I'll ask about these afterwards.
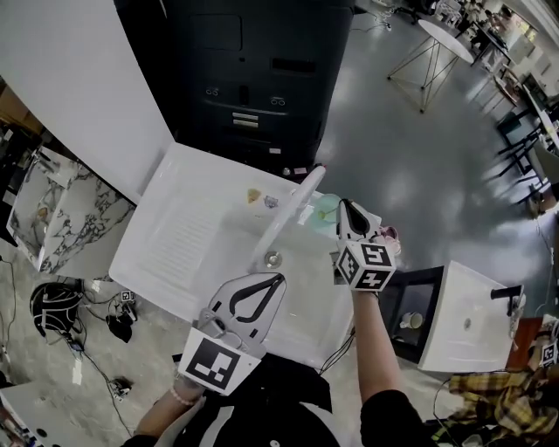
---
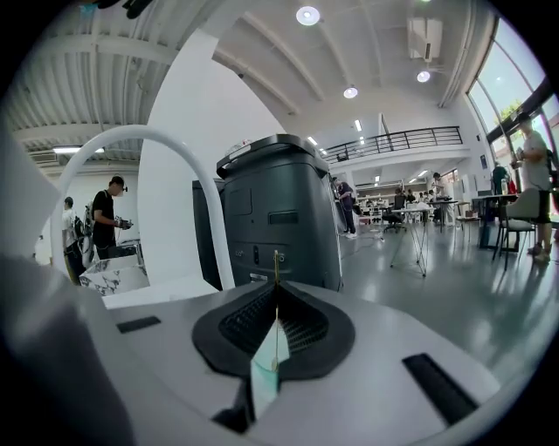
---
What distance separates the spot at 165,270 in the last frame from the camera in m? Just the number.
0.4
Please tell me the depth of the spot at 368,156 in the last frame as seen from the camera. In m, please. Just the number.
3.8
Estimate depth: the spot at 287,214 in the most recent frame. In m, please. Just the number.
0.5
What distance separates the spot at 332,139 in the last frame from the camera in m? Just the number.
4.9
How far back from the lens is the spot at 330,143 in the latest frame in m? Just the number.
5.2
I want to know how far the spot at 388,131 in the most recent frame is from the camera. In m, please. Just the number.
3.4
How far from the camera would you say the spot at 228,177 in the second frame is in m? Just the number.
0.7
